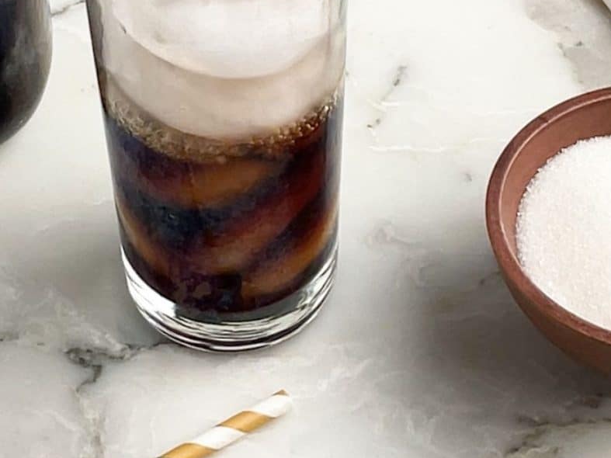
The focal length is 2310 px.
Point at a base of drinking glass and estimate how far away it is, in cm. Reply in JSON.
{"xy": [231, 322], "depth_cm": 68.5}
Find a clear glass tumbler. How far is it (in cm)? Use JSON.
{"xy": [224, 85], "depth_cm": 62.0}
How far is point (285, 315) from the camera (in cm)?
68.9
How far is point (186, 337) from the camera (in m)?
0.692
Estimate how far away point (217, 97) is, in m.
0.624
